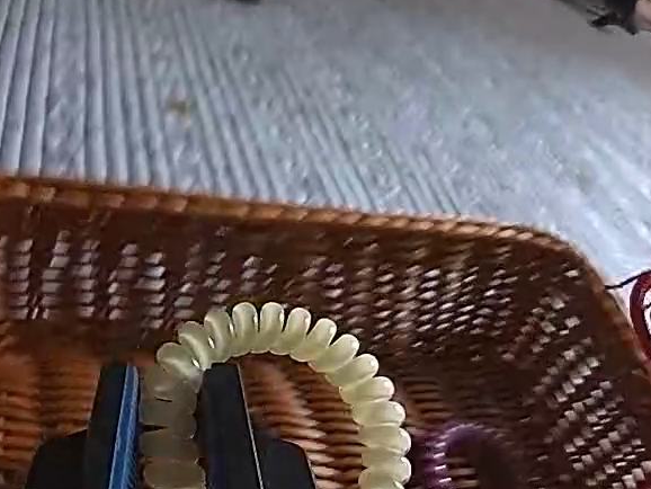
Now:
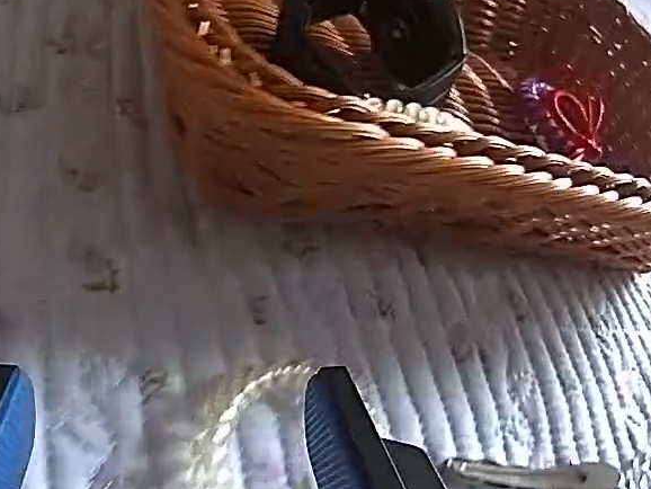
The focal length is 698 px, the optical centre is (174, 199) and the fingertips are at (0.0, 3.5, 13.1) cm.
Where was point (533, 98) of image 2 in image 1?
[436, 457]
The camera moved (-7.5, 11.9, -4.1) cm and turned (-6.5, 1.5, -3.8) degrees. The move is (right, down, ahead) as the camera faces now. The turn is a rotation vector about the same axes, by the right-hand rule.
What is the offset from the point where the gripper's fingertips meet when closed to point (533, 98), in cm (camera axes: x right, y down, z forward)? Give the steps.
Same point in image 1: (436, 457)
Lens distortion: too large to triangulate
Depth by eye ≈ 26.9 cm
Right of the camera ≈ 15.4 cm
Down from the camera ≈ -4.3 cm
Offset = (right, down, depth) − fingertips = (15.4, -4.3, 26.9) − (0.0, 3.5, 13.1) = (15.4, -7.8, 13.8) cm
Would the fingertips close on that exact spot? no
